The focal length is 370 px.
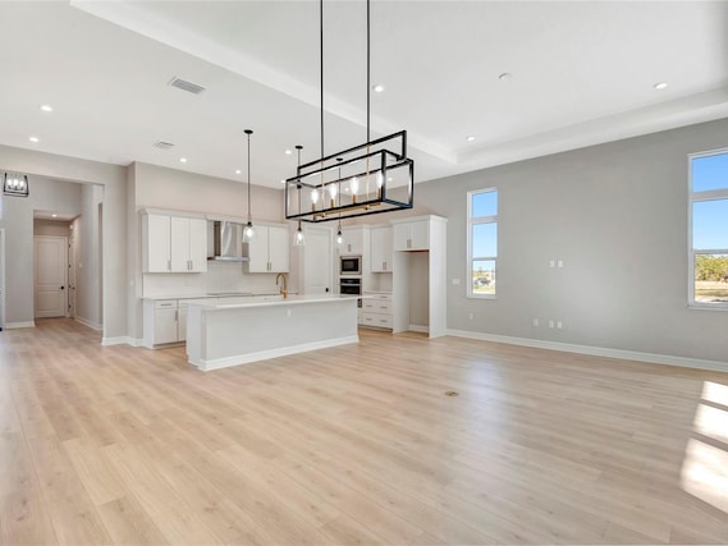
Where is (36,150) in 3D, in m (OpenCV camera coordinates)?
(-5.14, -1.93, 5.69)

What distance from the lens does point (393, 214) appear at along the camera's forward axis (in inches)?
345

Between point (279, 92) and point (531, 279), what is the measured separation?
16.6ft

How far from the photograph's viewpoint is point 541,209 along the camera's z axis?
642cm

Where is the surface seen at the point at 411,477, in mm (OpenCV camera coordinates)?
(287, 1255, 2279)

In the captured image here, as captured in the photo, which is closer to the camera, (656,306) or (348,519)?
(348,519)

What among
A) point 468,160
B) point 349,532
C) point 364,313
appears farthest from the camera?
point 364,313

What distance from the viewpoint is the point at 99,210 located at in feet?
27.1

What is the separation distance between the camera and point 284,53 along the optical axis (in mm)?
3589

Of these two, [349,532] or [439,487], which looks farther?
[439,487]

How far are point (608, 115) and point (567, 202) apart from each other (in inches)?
54.1

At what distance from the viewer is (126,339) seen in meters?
6.66

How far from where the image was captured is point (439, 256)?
24.8ft

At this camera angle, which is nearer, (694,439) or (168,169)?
(694,439)

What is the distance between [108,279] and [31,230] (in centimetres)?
471

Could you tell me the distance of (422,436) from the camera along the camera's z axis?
9.37 ft

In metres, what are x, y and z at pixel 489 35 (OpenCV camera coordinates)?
(1.14, -2.17, 3.40)

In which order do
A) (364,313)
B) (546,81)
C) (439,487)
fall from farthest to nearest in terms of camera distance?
(364,313) > (546,81) > (439,487)

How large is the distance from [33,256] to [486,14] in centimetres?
1266

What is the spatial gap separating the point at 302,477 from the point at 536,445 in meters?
1.69

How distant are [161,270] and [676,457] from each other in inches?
274

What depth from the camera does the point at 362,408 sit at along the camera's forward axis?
11.3ft

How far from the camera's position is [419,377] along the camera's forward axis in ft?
14.7
